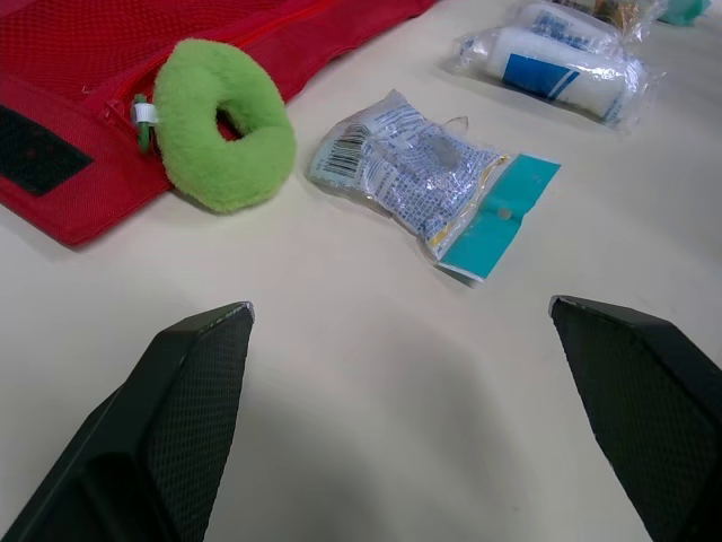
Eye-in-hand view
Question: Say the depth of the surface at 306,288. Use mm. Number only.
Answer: 156

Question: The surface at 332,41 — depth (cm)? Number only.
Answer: 25.3

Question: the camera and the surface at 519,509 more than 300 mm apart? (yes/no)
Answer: No

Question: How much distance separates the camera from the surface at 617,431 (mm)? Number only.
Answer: 78

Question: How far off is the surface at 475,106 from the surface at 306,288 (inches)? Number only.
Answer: 6.5

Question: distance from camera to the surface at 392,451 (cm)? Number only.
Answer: 12.4

